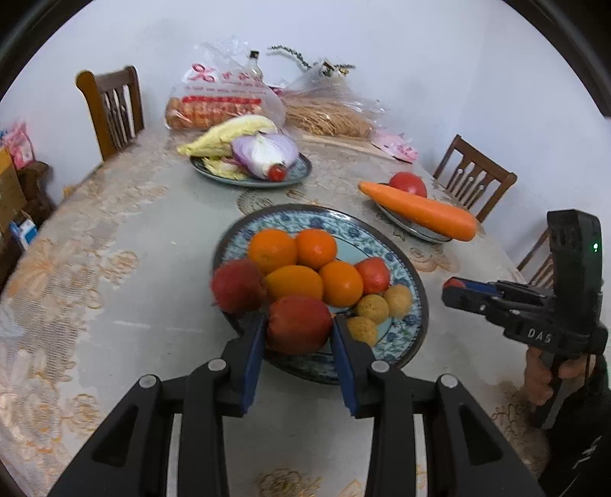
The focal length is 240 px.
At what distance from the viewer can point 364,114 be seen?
1.848 feet

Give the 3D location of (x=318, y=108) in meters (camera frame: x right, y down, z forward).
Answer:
(0.061, -0.402, 0.518)

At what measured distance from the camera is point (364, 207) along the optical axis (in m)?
0.309

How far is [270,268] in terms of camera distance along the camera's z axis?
0.497 feet

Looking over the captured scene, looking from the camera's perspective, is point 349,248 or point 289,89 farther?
point 289,89

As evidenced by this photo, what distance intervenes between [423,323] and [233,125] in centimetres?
31.5

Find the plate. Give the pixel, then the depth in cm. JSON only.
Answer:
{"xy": [414, 302], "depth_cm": 17.7}

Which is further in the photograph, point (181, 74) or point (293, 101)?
point (181, 74)

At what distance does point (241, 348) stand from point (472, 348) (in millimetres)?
223

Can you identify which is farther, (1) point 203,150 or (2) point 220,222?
(1) point 203,150

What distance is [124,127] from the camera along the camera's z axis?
1.825ft

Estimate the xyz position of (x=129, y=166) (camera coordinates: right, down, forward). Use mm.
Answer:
(-252, -145, 268)

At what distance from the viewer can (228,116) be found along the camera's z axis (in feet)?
1.279

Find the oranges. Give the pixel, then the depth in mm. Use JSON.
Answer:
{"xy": [273, 250], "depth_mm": 153}

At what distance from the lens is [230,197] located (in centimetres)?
25.5

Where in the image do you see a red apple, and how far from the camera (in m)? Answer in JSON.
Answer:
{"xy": [299, 323], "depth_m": 0.107}

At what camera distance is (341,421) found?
0.377 ft

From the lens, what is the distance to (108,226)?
17.8cm

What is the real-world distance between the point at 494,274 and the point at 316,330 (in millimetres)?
372

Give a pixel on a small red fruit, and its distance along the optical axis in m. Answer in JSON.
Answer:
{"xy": [373, 274], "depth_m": 0.167}

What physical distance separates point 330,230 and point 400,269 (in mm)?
79
